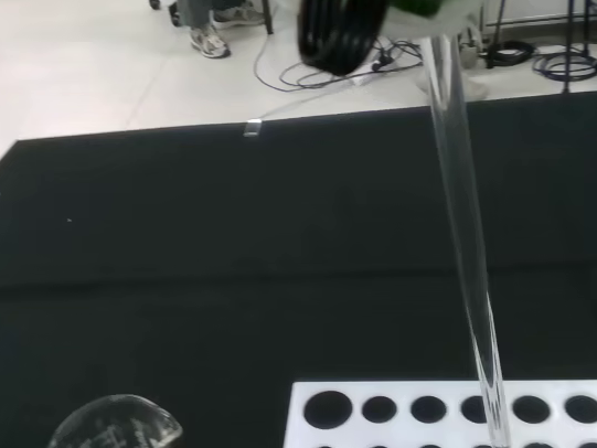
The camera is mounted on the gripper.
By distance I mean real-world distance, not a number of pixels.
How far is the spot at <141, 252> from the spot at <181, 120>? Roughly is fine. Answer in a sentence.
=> They're about 83 inches apart.
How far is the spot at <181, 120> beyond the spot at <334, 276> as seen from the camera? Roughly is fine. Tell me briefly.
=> by 83 inches
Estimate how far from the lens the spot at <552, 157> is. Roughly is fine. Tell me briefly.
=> 30 inches from the camera.
